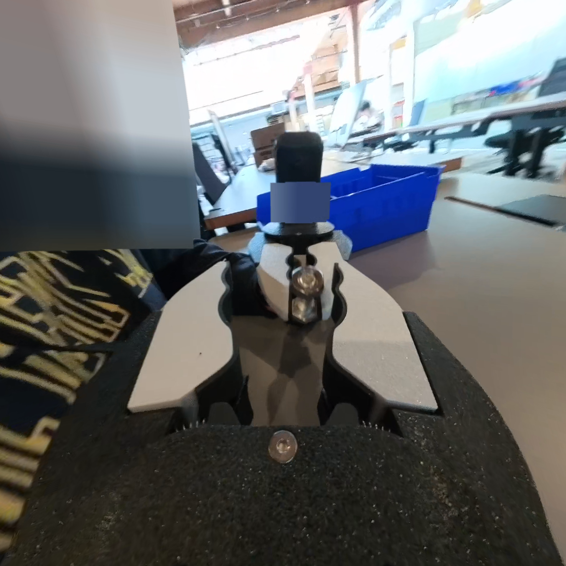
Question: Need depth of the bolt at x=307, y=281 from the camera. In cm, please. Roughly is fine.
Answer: 13 cm

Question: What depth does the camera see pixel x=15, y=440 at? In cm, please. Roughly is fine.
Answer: 11 cm

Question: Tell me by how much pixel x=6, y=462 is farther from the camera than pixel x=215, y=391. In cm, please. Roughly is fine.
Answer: 4 cm

